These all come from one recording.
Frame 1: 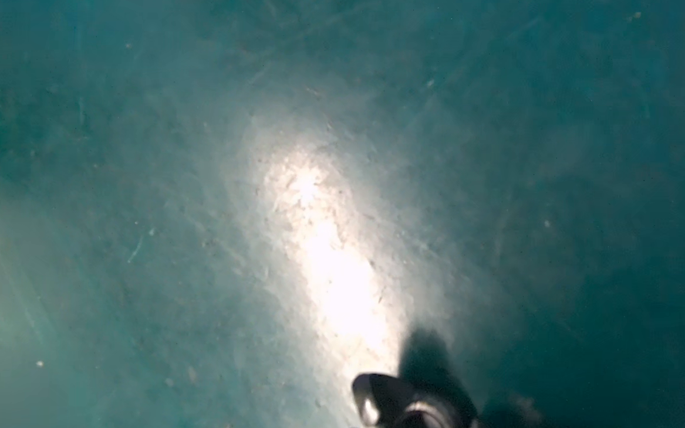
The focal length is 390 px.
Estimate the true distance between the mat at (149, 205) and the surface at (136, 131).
0.9 in

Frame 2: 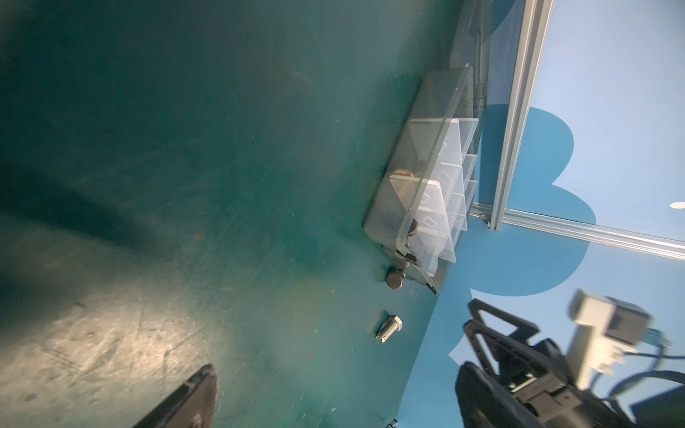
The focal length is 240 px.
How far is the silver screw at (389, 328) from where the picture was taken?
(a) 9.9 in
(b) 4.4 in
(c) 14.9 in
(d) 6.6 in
(c)

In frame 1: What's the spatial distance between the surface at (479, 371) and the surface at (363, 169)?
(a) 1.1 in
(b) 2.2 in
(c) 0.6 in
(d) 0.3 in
(b)

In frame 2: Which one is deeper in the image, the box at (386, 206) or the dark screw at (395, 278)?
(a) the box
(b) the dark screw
(b)

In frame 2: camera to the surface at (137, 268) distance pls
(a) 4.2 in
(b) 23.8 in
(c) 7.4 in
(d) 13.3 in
(a)

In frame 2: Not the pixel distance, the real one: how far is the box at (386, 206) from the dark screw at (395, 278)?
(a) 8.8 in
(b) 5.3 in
(b)

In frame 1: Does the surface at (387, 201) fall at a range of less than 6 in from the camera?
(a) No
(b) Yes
(b)

